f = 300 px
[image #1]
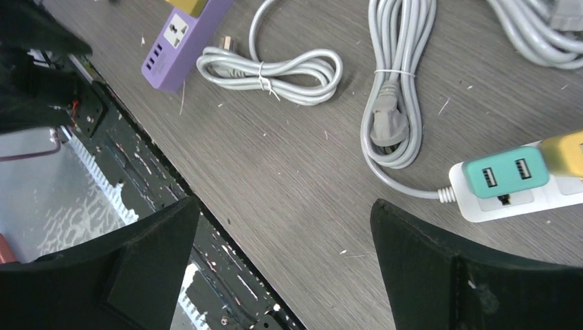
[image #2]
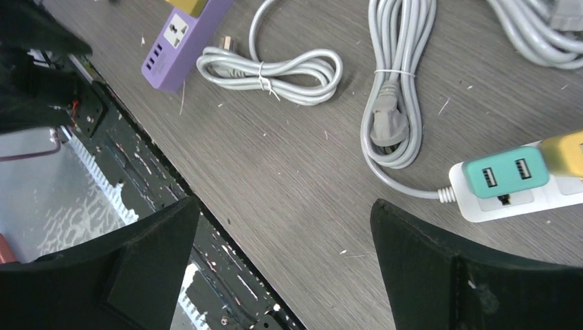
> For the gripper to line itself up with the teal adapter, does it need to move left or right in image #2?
right
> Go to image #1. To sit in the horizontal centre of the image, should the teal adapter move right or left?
left
